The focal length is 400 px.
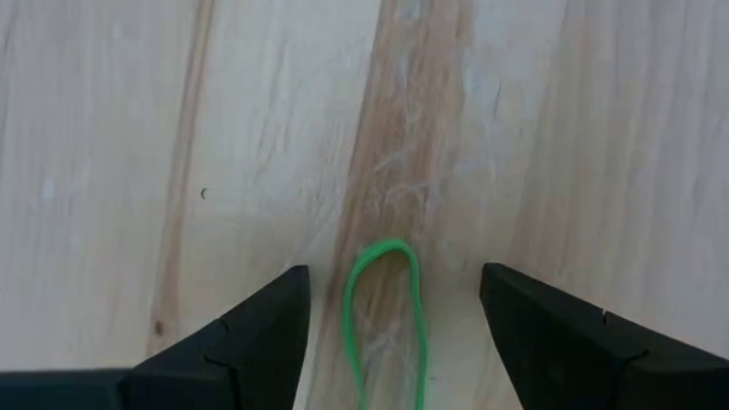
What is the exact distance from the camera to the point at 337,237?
0.349 ft

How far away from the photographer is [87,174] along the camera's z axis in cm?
10.4

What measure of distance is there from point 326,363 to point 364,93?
0.240 feet

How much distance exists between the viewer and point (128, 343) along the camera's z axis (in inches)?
4.31

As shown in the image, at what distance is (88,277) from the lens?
0.107 metres

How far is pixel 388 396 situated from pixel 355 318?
0.024 m

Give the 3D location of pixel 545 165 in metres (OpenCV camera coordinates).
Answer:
(0.047, -0.010, 0.105)

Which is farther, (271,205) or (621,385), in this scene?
(271,205)

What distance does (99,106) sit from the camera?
10.2 cm

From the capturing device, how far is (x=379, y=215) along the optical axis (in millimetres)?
106

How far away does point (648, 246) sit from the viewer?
107 millimetres

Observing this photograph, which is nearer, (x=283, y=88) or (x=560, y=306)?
(x=560, y=306)

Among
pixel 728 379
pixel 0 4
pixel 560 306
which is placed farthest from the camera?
pixel 0 4

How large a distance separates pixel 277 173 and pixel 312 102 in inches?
0.80

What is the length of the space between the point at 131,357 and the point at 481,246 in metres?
0.101

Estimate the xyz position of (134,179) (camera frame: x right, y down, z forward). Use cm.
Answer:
(-6.1, -0.7, 10.4)

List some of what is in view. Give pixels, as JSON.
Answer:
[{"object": "green rubber band", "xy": [384, 327]}]

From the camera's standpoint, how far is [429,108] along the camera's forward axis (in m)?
0.103
